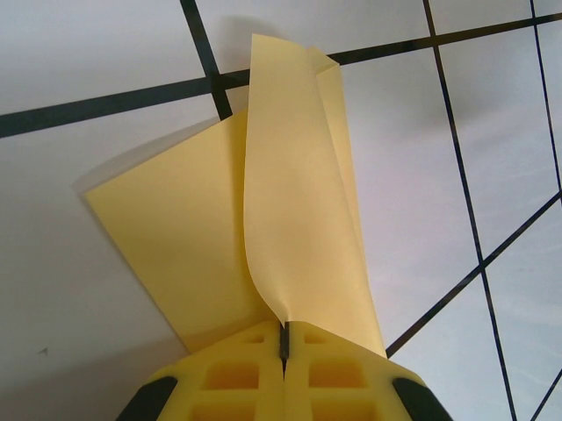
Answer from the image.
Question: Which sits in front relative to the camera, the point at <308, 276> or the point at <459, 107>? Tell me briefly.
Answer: The point at <308, 276> is the nearer one.

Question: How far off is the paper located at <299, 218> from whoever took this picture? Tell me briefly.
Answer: Approximately 90mm.

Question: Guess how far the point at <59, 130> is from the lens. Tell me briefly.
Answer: About 69mm.

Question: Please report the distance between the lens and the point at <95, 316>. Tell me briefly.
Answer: That's 72mm.

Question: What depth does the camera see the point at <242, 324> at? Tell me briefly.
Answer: Estimated at 89mm.

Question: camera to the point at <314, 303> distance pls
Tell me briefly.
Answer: Around 93mm.

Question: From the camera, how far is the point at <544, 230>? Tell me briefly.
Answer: Somewhere near 196mm.

